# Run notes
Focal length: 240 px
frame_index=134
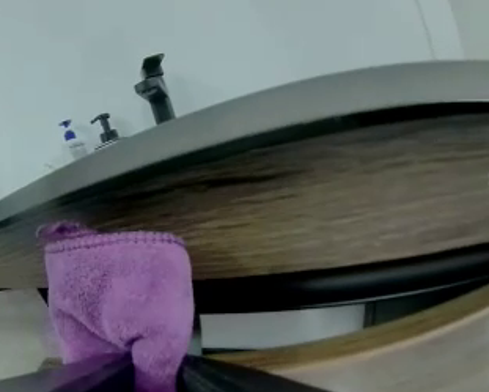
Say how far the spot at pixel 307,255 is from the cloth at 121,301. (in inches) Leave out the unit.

3.1

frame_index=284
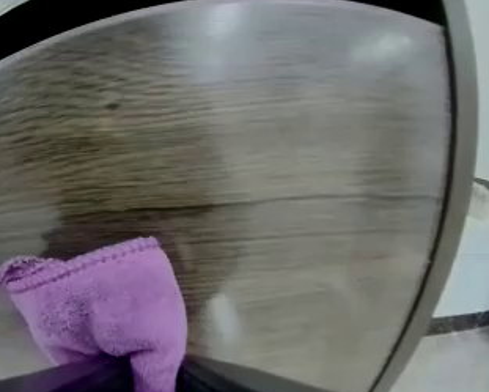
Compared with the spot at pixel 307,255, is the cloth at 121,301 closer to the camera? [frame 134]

Yep.

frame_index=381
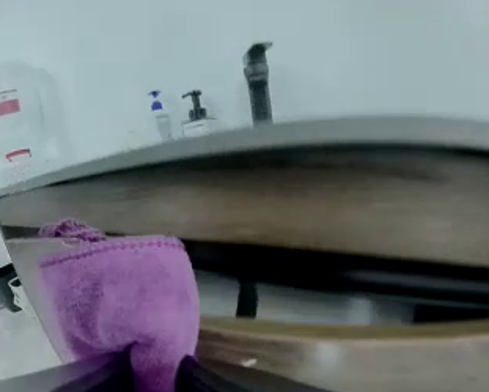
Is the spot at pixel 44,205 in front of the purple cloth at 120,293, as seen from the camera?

Nope.

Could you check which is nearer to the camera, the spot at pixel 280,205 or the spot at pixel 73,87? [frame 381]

spot at pixel 280,205

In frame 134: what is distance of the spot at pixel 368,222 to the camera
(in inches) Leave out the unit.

3.8

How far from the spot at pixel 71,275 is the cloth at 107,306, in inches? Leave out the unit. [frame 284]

0.8

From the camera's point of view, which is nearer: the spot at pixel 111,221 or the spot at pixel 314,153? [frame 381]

spot at pixel 314,153

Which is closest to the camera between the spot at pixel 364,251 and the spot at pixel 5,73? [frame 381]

spot at pixel 364,251

